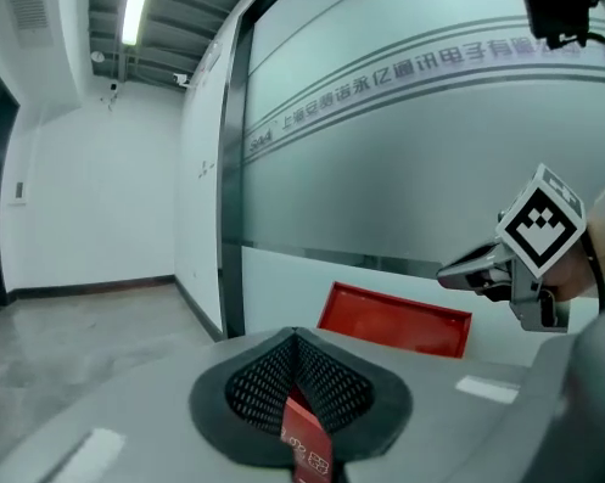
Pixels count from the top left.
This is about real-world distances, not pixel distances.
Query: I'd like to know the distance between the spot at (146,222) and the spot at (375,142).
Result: About 297.6 cm.
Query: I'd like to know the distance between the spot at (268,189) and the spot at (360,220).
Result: About 45.5 cm.
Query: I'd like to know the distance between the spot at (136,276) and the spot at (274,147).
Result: About 277.1 cm.
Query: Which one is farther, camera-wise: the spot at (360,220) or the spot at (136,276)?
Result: The spot at (136,276).
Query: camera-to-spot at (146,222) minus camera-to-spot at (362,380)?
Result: About 207.0 cm.
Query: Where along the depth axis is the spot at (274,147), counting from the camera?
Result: About 73.4 cm.
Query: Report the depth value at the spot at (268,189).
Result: About 77.8 cm.
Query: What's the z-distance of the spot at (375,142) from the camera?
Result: About 44.2 cm.
